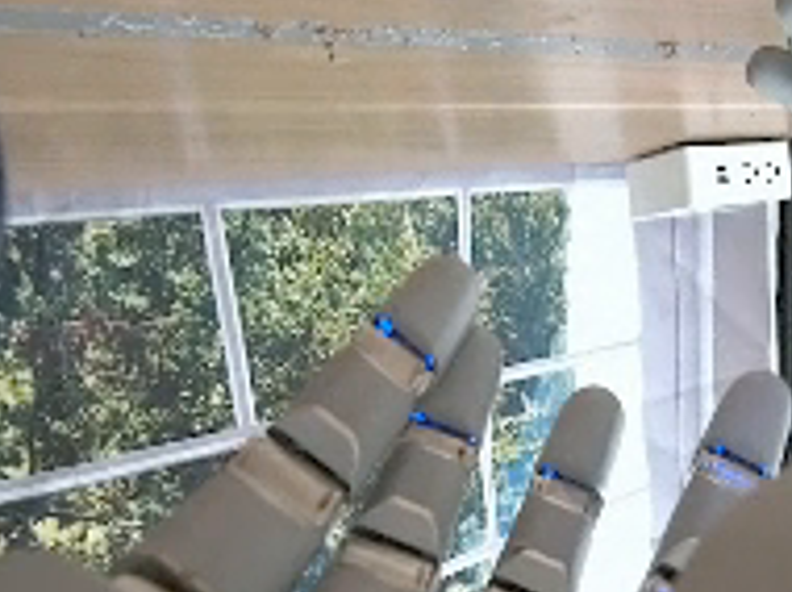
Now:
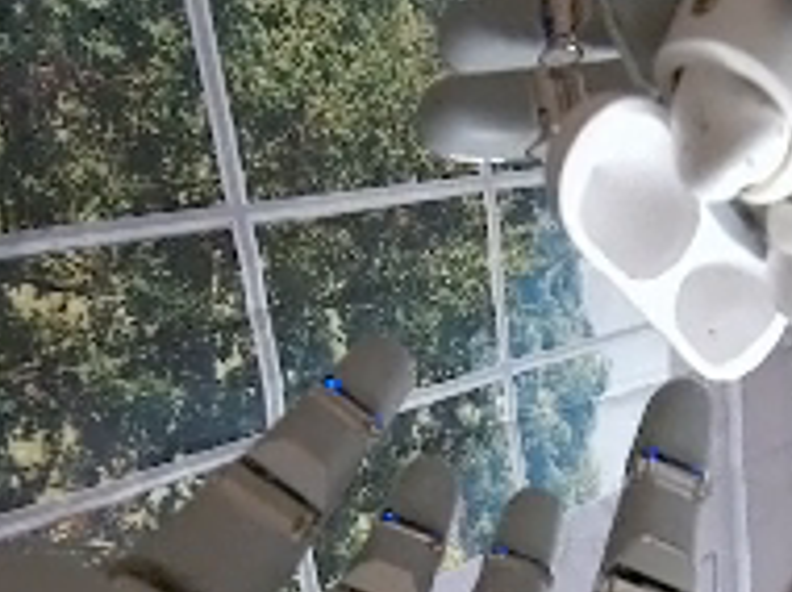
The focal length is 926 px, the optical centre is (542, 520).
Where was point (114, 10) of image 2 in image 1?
[141, 266]
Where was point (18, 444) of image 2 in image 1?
out of view
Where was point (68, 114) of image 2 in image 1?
[95, 361]
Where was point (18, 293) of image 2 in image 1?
[42, 527]
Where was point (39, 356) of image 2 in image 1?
hidden
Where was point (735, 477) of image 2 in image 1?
out of view
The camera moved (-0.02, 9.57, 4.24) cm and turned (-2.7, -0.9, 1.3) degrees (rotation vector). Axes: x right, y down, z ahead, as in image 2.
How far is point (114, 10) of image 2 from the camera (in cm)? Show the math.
Match in image 1: (141, 266)
Lens distortion: small, but non-square pixels can throw off triangulation
Estimated depth ≈ 50.1 cm
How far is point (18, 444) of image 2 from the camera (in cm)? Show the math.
Match in image 1: out of view, so can't triangulate
Estimated depth ≈ 50.0 cm
